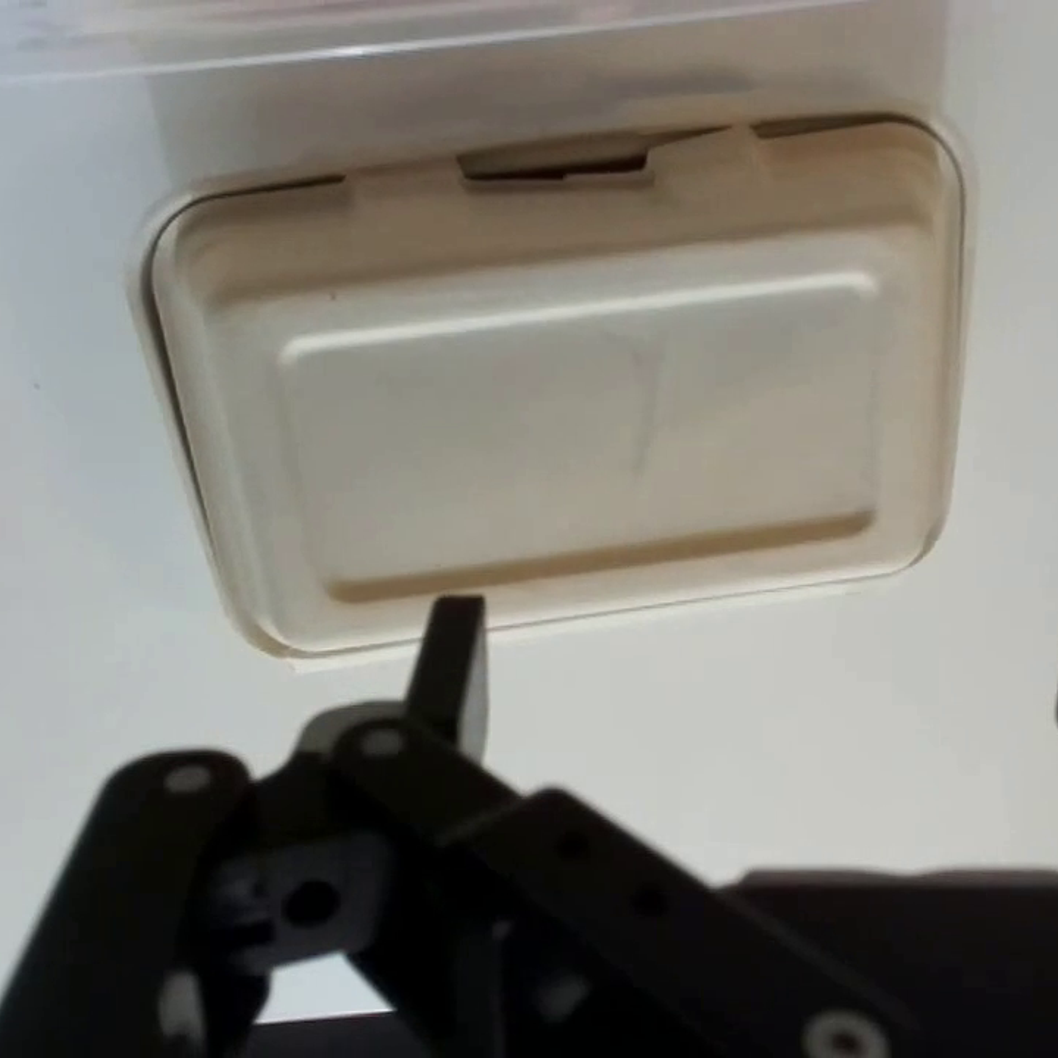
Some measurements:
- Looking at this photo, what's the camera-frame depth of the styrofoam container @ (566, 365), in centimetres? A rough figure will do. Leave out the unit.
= 30
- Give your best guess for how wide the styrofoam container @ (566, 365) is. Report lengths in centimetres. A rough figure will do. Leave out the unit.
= 15
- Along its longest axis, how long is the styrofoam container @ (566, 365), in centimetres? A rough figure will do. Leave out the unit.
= 22
